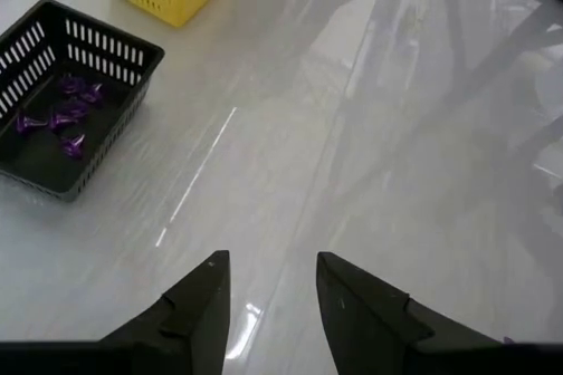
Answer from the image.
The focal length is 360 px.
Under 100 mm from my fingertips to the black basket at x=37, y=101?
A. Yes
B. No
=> B
